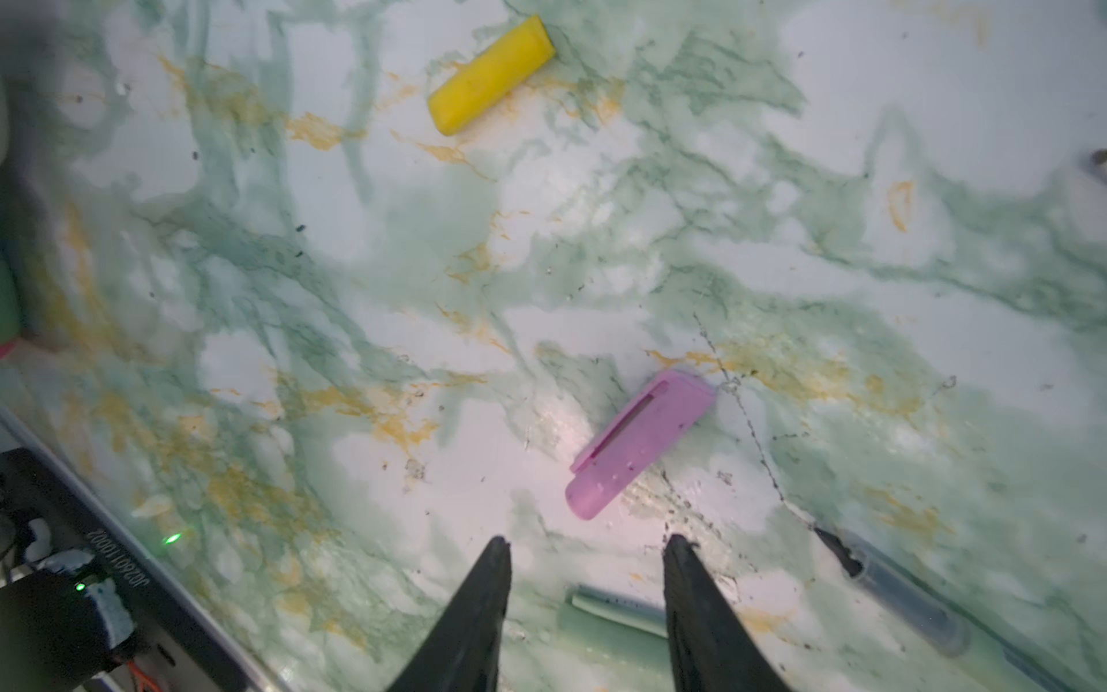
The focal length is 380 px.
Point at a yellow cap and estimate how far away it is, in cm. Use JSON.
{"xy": [490, 72], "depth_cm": 11.7}
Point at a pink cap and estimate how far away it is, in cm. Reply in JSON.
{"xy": [640, 443], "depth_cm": 11.8}
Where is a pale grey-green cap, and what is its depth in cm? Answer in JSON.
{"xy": [617, 612], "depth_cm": 13.8}
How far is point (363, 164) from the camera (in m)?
0.144
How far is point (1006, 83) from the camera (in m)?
0.093
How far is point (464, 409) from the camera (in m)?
0.147
